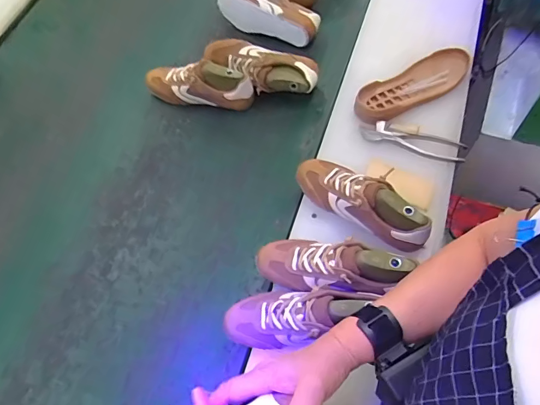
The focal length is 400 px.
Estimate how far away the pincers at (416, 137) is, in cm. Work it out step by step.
Endpoints: (360, 127), (463, 157)
Actual size ~ 19.6 cm
Size in pixels = sqrt((463 - 360)**2 + (157 - 127)**2) = 107 px
Distance from the camera = focal length * actual size / size in pixels = 400 * 19.6 / 107 = 73.3 cm
